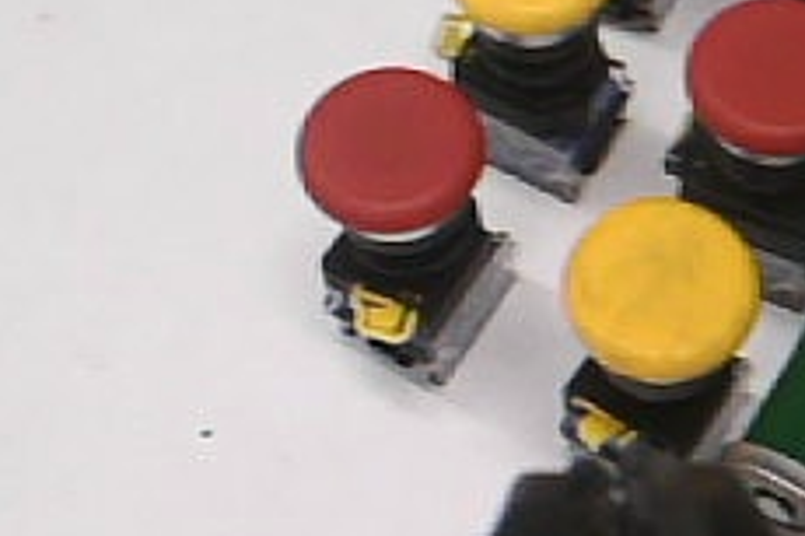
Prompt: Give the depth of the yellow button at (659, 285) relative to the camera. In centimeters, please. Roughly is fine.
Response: 33

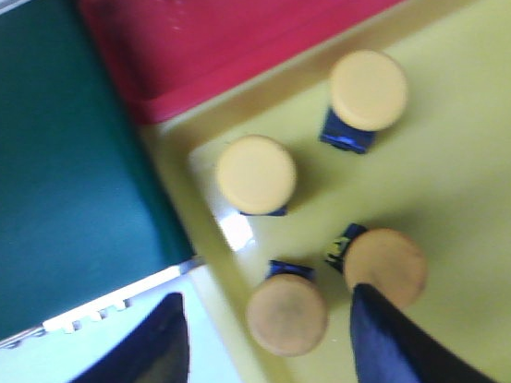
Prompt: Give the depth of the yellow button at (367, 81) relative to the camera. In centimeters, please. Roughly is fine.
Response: 22

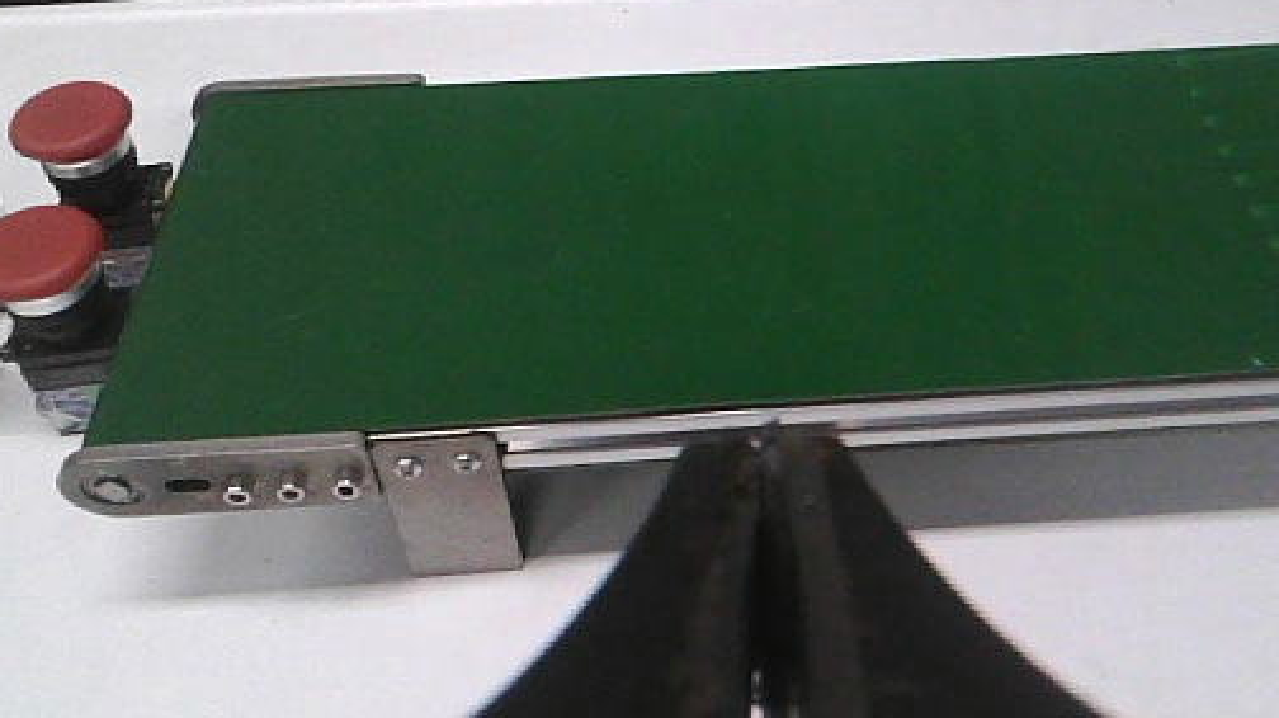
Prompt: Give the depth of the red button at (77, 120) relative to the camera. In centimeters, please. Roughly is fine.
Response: 42

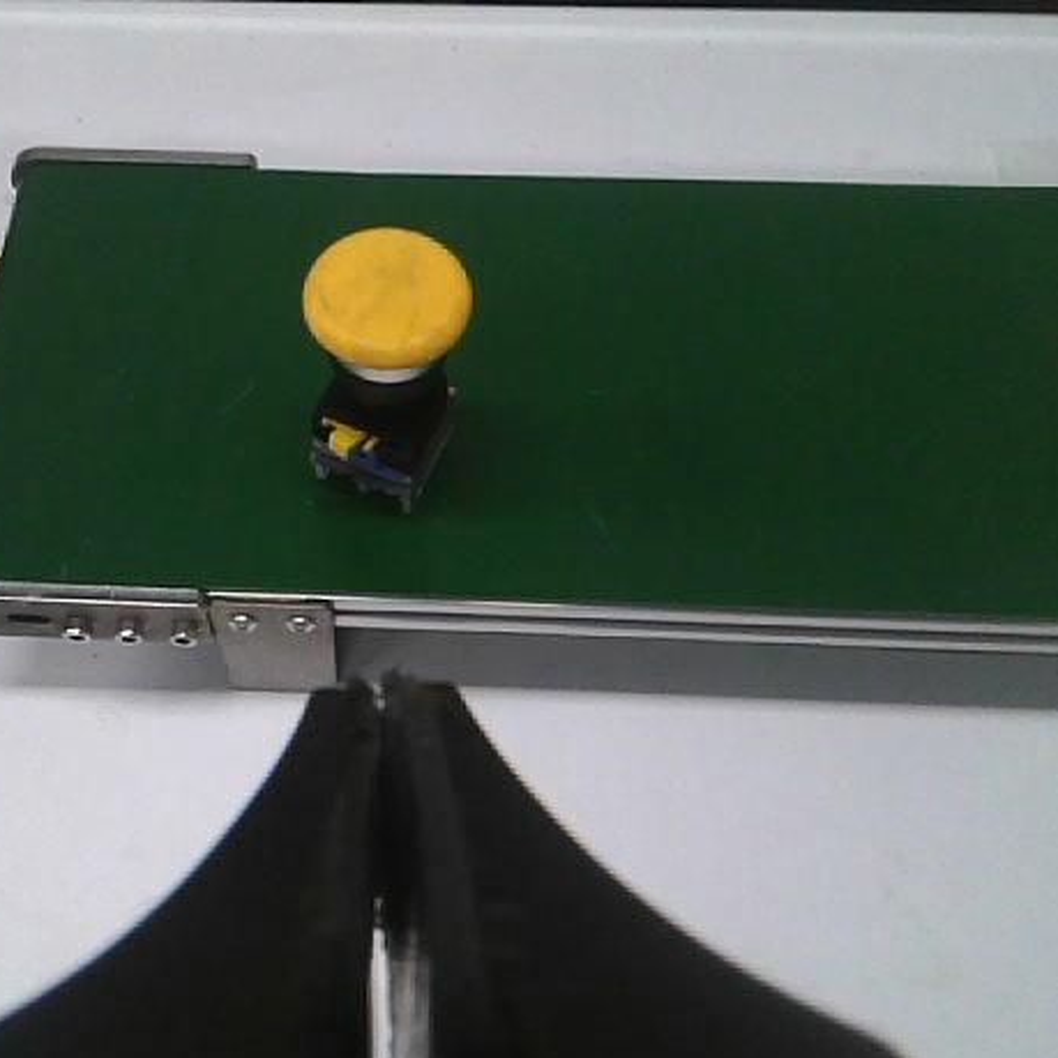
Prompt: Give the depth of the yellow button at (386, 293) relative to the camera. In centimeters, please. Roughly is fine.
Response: 26

